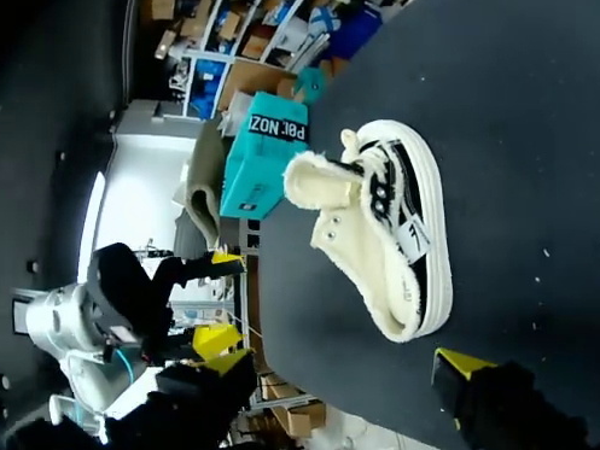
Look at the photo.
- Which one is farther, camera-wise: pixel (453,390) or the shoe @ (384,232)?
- I'd go with the shoe @ (384,232).
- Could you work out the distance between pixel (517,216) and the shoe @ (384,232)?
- It's about 12.1 centimeters.
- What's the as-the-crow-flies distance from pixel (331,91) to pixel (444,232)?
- That's roughly 44.6 centimeters.
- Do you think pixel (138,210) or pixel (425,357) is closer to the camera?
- The closer one is pixel (425,357).
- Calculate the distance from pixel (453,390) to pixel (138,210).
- Roughly 379.3 centimeters in a straight line.
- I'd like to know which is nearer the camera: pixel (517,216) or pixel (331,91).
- Closer: pixel (517,216)
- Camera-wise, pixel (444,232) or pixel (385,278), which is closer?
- Pixel (444,232) is closest.
